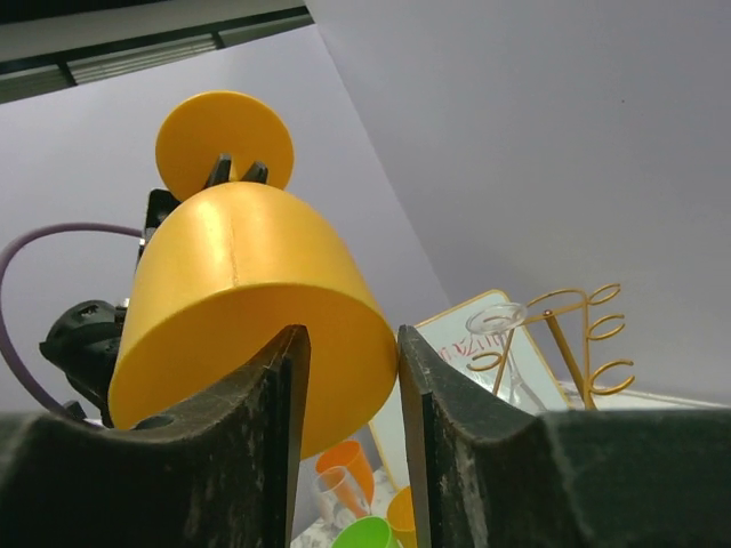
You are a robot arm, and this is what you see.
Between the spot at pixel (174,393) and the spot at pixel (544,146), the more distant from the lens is the spot at pixel (544,146).
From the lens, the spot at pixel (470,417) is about 73 millimeters away.
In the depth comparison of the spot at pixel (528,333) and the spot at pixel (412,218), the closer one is the spot at pixel (528,333).
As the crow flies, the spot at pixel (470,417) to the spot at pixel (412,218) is 1030 millimeters.
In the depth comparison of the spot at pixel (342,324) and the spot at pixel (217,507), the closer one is the spot at pixel (217,507).
